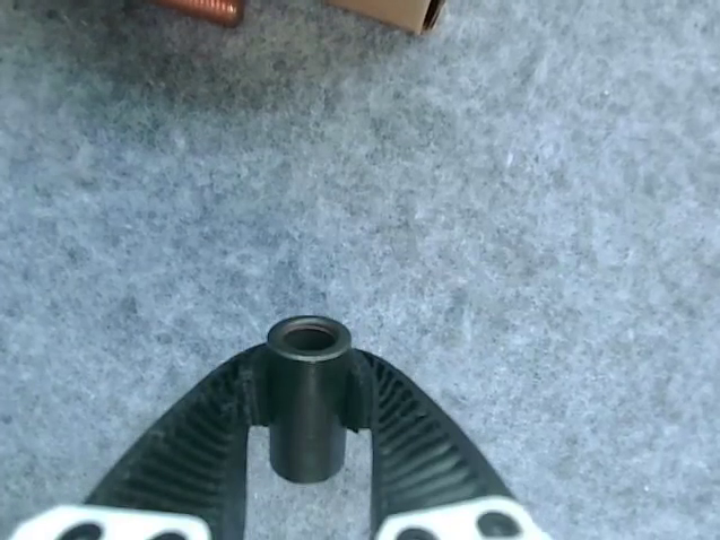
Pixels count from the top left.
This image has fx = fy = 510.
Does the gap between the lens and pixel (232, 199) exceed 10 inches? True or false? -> false
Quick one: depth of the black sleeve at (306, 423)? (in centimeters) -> It's roughly 11.5 centimeters from the lens.
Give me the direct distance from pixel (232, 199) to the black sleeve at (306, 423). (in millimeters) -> ~69 millimeters
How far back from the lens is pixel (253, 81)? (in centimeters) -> Approximately 14.9 centimeters.
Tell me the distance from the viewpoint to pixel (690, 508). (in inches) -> It's roughly 6.2 inches from the lens.
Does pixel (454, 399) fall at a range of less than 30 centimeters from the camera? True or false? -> true
